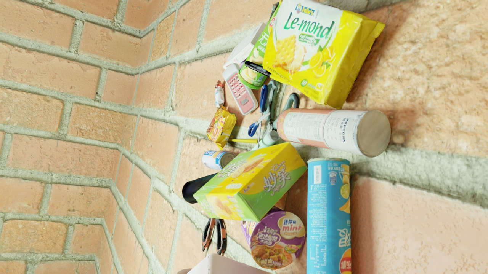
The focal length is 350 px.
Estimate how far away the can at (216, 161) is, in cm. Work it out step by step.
Edges: (202, 155), (233, 158)
Physical size across the line of sight ≈ 8.7 cm
Size in the image = sqrt((233 - 202)^2 + (158 - 155)^2) = 31 px
Depth = focal length * physical size / size in the image = 350 * 8.7 / 31 = 98.2 cm
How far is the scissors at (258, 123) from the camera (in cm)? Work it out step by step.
Edges: (266, 85), (252, 149)
Physical size across the line of sight ≈ 15.3 cm
Size in the image = sqrt((266 - 252)^2 + (149 - 85)^2) = 66 px
Depth = focal length * physical size / size in the image = 350 * 15.3 / 66 = 81.1 cm
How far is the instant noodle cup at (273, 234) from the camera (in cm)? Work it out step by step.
Edges: (250, 250), (304, 224)
Physical size across the line of sight ≈ 11.5 cm
Size in the image = sqrt((304 - 250)^2 + (250 - 224)^2) = 60 px
Depth = focal length * physical size / size in the image = 350 * 11.5 / 60 = 67.1 cm
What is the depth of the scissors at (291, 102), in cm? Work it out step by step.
Edges: (275, 80), (275, 130)
Physical size across the line of sight ≈ 11.2 cm
Size in the image = 130 - 80 = 50 px
Depth = focal length * physical size / size in the image = 350 * 11.2 / 50 = 78.4 cm
